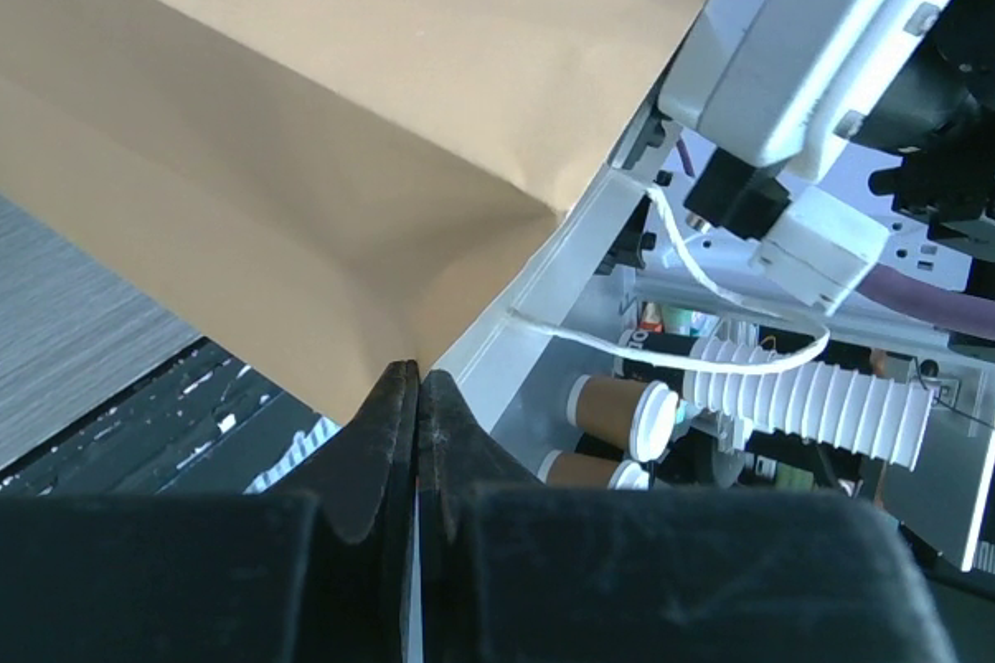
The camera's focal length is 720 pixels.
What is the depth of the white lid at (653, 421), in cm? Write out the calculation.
Physical span: about 8.6 cm
Endpoints: (644, 460), (663, 385)
Span in pixels = sqrt((663 - 644)^2 + (460 - 385)^2) = 77 px
Depth = focal length * physical span / span in pixels = 720 * 8.6 / 77 = 80.4 cm
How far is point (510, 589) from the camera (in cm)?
3.2
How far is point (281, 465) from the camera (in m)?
0.472
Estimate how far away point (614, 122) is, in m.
0.108
